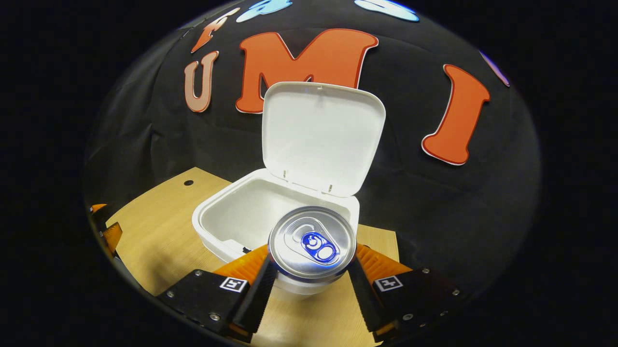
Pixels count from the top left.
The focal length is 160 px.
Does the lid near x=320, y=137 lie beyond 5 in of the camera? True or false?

true

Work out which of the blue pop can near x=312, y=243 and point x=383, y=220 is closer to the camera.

blue pop can near x=312, y=243

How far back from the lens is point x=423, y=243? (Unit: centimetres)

43.6

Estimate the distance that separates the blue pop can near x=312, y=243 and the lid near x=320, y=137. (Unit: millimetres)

171

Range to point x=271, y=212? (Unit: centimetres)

34.7

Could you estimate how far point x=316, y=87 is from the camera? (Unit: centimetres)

17.9

